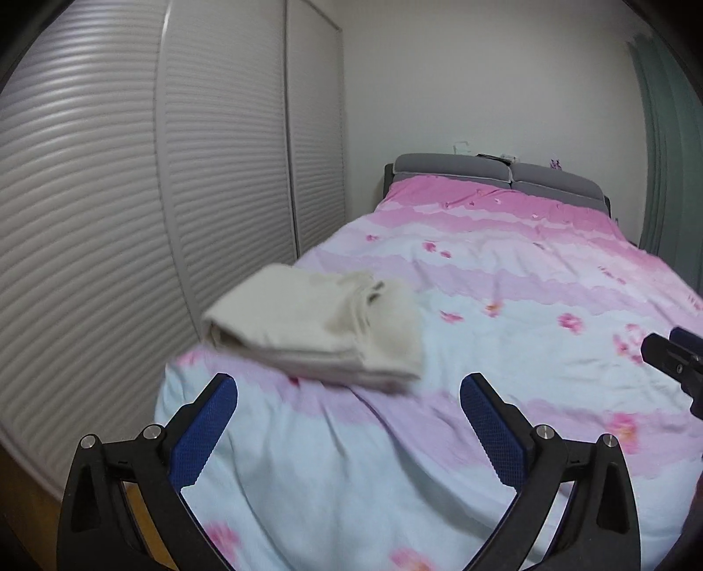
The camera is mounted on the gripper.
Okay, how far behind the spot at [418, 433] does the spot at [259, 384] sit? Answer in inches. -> 2.1 inches
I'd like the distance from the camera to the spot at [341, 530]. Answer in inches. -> 7.1 inches
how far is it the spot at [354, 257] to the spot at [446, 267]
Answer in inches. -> 9.4 inches
